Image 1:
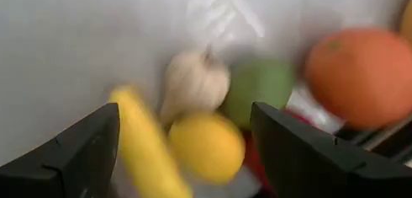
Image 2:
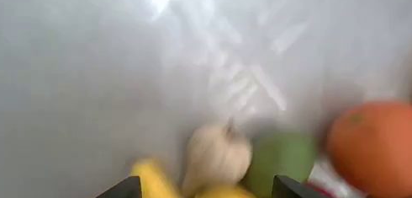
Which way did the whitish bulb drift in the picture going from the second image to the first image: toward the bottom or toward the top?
Toward the top
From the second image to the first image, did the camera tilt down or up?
Down
